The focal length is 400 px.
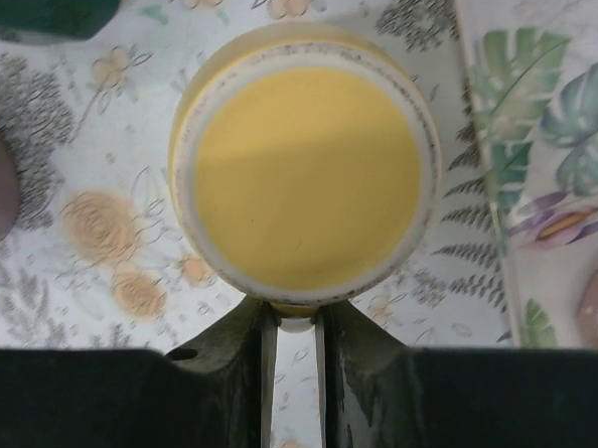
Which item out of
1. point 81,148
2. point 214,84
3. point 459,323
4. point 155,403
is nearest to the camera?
point 155,403

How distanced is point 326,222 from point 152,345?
0.600 ft

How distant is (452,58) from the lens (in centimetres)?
17.1

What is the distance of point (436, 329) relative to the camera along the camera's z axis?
216 millimetres

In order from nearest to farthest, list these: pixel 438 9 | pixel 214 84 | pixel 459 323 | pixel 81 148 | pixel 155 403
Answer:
1. pixel 155 403
2. pixel 214 84
3. pixel 438 9
4. pixel 81 148
5. pixel 459 323

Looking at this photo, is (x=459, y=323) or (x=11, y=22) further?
(x=459, y=323)

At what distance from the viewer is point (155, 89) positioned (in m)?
0.182

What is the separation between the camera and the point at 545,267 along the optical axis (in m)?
0.196

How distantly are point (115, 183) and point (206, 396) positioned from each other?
176 millimetres

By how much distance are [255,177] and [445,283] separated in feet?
0.509

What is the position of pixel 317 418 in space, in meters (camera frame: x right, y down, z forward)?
(0.012, 0.121, 0.242)

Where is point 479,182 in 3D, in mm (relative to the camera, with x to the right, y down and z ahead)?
(87, -20, 189)

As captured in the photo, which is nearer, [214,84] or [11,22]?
[214,84]

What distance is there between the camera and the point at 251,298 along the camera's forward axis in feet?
0.373

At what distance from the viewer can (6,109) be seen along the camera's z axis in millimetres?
188

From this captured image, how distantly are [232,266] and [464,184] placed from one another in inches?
5.49

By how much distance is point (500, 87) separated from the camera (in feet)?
0.555

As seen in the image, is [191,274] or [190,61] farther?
[191,274]

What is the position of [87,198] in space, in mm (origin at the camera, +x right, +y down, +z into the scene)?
(-108, -13, 201)

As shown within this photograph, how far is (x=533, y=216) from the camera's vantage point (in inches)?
7.38

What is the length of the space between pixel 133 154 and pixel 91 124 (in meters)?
0.024

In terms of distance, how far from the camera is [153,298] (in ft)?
0.716

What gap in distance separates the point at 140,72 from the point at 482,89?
0.499ft
